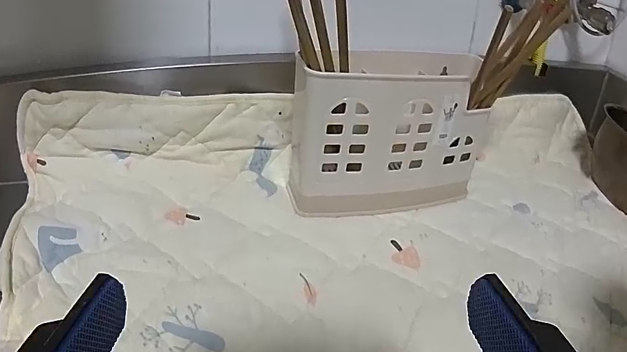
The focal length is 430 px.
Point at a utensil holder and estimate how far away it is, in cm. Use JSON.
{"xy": [386, 137], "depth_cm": 36.7}
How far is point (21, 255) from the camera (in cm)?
29.1
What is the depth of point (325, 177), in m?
0.381
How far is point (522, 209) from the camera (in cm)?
42.2
